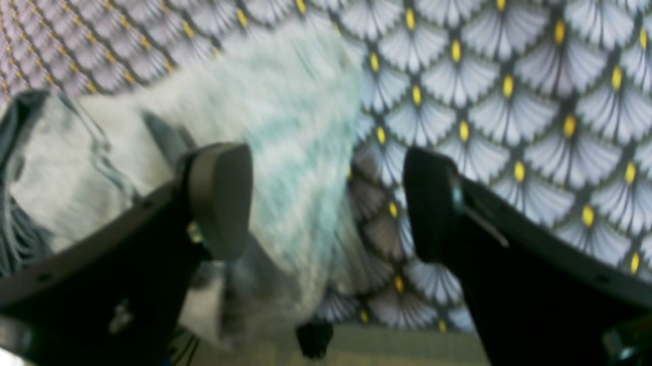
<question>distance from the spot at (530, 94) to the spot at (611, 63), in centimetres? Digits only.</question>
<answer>3</answer>
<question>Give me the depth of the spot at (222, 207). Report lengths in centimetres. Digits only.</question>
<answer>8</answer>
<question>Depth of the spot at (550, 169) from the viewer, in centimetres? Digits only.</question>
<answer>12</answer>
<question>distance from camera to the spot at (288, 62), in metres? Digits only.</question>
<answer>0.14</answer>
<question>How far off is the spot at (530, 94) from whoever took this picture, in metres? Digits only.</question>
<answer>0.12</answer>
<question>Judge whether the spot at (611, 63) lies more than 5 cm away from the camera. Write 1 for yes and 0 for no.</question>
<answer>1</answer>
